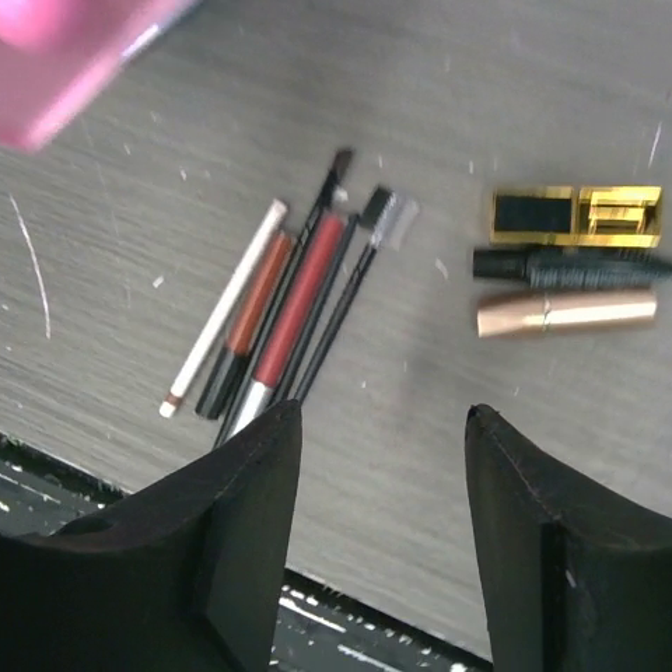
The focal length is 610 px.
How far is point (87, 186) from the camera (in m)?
0.324
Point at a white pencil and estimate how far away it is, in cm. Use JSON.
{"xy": [273, 220], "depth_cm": 30.6}
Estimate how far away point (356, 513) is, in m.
0.315
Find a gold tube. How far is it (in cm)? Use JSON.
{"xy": [511, 314], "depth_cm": 27.8}
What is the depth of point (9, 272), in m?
0.334
